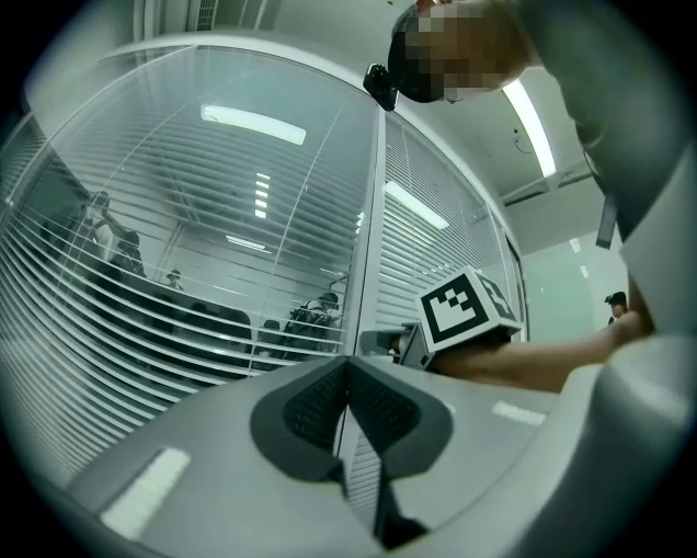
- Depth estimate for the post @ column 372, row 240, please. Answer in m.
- 0.353 meters.
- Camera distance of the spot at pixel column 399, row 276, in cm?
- 39.9 centimeters.
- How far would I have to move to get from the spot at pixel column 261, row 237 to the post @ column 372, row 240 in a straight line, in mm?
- 223 millimeters.
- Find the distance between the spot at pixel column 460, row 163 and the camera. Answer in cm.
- 98.1 centimeters.
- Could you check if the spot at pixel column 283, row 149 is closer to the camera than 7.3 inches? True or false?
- False.
